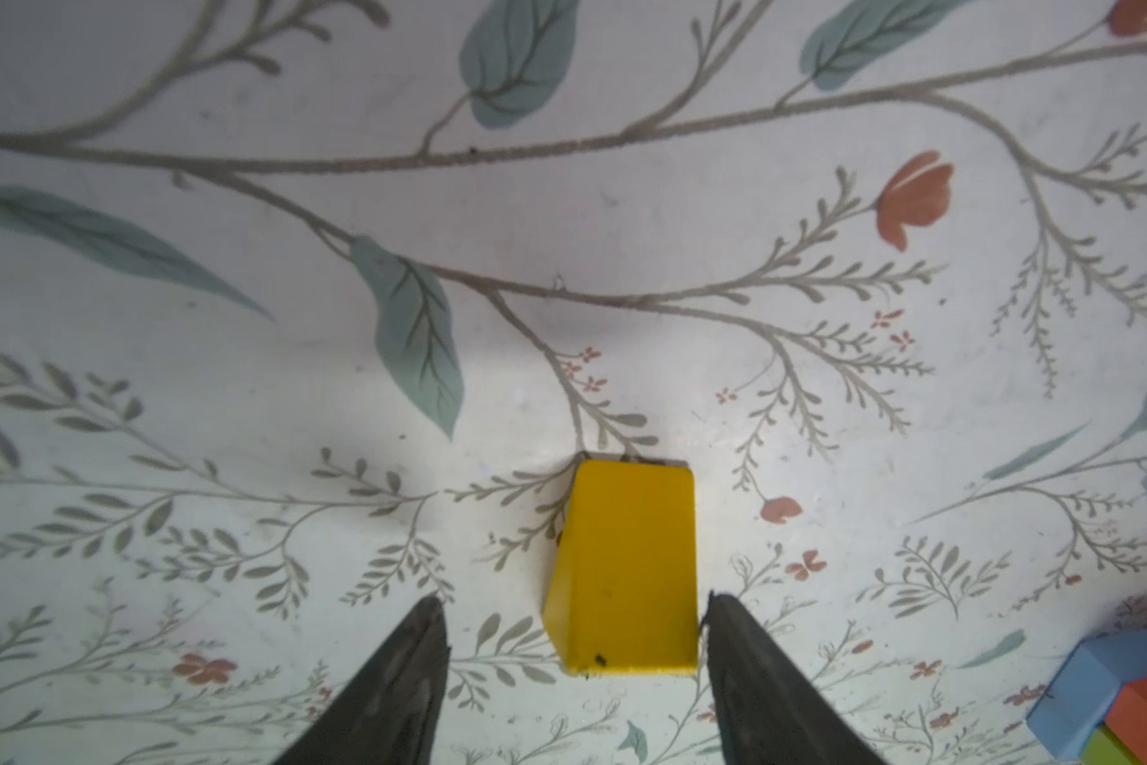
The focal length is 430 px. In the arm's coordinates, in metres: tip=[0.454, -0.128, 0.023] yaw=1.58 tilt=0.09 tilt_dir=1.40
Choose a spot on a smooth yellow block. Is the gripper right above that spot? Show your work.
Smooth yellow block: pixel (621, 602)
Where the gripper would land: (577, 625)
Error right in the picture ≈ 0.009 m
Error up in the picture ≈ 0.007 m
Picture right, in the arm's axes = (cos(yaw), sin(yaw)) = (cos(1.58), sin(1.58)) = (-0.009, 1.000)
Picture up, in the arm's axes = (-sin(yaw), cos(yaw)) = (-1.000, -0.009)
Move = error right × picture right + error up × picture up = 0.009 × (-0.009, 1.000) + 0.007 × (-1.000, -0.009) = (-0.007, 0.009) m
Target = tip + move = (0.454, -0.128) + (-0.007, 0.009) = (0.447, -0.119) m
Length of the move = √((-0.007)² + 0.009²) = 0.011 m
Lined up (within 0.02 m)? 0.011 < 0.02, so yes
